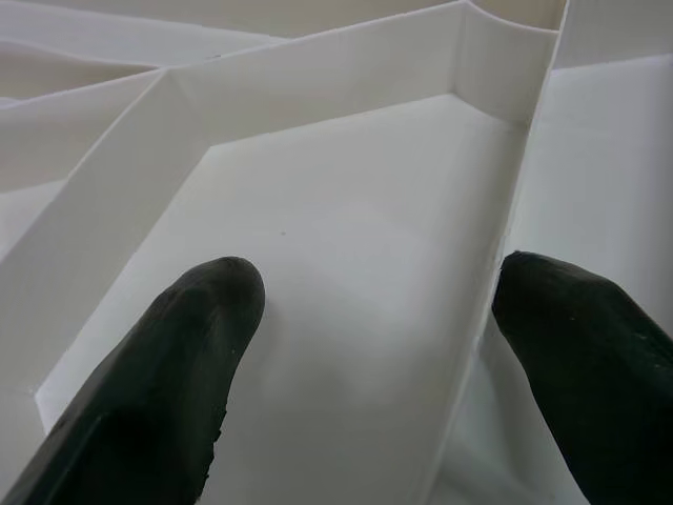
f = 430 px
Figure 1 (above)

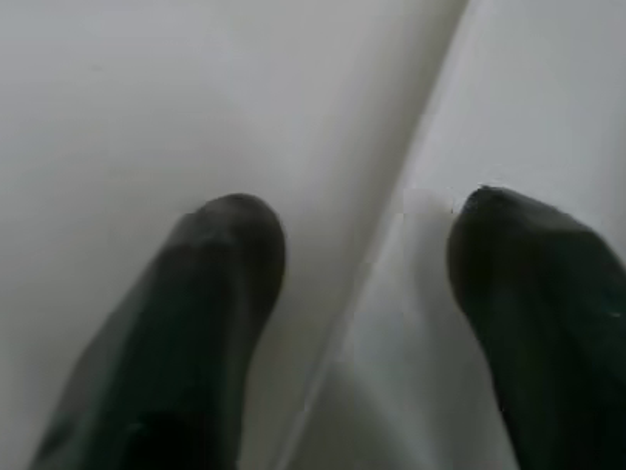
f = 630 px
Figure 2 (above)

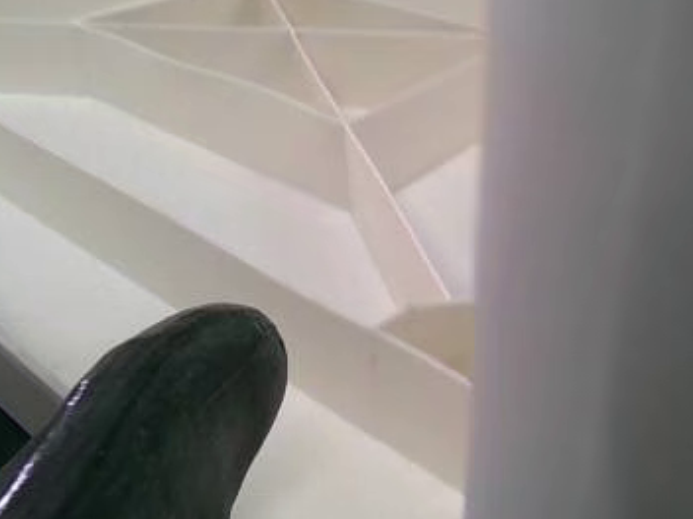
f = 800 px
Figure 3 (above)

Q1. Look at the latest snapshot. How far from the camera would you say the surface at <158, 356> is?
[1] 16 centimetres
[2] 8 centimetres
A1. [2] 8 centimetres

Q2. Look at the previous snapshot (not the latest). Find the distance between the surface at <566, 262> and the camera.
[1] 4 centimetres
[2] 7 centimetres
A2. [2] 7 centimetres

